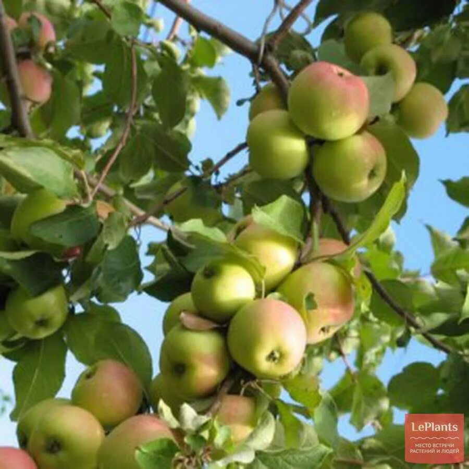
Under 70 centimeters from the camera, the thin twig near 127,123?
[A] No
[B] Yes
A
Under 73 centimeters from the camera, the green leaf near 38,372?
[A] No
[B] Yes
A
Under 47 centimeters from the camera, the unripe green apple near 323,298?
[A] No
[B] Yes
A
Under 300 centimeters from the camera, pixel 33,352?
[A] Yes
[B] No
A
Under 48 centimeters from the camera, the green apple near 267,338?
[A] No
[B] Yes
A
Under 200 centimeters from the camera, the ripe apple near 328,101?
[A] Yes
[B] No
A
